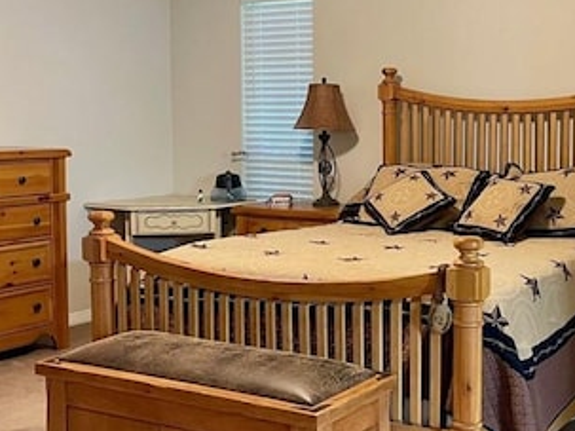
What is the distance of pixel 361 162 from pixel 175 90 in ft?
4.90

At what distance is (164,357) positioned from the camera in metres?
2.88

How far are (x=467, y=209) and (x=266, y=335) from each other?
1.48 meters

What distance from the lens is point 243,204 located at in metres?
5.56

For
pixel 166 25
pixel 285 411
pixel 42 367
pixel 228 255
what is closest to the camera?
pixel 285 411

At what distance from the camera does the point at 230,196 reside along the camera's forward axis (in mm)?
5820

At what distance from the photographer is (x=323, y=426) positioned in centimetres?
248

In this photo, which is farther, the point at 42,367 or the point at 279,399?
the point at 42,367

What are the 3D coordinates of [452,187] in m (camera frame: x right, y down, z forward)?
(0.80, -0.14, 4.54)

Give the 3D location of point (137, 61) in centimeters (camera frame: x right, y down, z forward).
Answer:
(-94, -97, 605)

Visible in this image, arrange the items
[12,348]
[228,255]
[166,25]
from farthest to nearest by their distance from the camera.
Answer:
1. [166,25]
2. [12,348]
3. [228,255]

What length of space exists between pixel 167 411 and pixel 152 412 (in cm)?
7

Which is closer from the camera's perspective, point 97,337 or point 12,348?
point 97,337

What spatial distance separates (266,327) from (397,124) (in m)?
2.38

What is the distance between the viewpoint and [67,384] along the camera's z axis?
9.88ft

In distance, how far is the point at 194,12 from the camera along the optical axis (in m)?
6.15

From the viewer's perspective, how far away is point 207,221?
5.53m

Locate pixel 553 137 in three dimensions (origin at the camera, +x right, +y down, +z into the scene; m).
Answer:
(1.35, -0.39, 4.67)

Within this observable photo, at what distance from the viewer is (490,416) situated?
281 centimetres

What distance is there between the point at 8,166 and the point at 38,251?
489mm

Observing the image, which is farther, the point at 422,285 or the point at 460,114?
the point at 460,114

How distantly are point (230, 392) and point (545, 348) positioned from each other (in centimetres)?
110

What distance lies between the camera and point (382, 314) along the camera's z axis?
2882 millimetres
